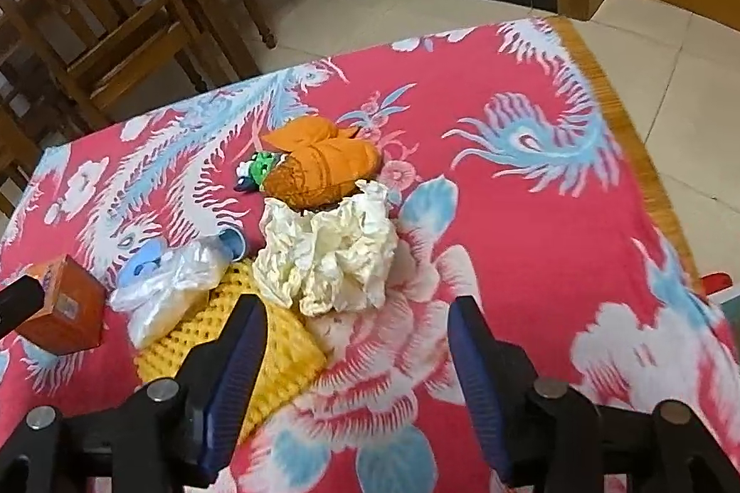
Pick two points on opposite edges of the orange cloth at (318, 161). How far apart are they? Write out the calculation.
Real size ~ 5.7 cm
Edge pixels: (278, 163), (383, 159)
Size in the image = sqrt((383 - 278)**2 + (163 - 159)**2) = 105 px
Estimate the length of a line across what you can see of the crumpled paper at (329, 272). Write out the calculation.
Real size ~ 4.4 cm
Edge pixels: (317, 212), (337, 312)
Size in the image = sqrt((337 - 317)**2 + (312 - 212)**2) = 102 px
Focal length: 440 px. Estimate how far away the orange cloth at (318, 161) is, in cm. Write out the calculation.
Depth = focal length * real size / size in the image = 440 * 5.7 / 105 = 23.9 cm
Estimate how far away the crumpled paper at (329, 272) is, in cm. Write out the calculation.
Depth = focal length * real size / size in the image = 440 * 4.4 / 102 = 19.0 cm
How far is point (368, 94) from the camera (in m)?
0.296
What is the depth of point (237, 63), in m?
1.368
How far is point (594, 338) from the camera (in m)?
0.153
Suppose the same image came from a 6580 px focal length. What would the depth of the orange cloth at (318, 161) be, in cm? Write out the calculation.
Depth = focal length * real size / size in the image = 6580 * 5.7 / 105 = 357.2 cm
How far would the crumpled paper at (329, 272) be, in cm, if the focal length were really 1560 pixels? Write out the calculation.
Depth = focal length * real size / size in the image = 1560 * 4.4 / 102 = 67.3 cm
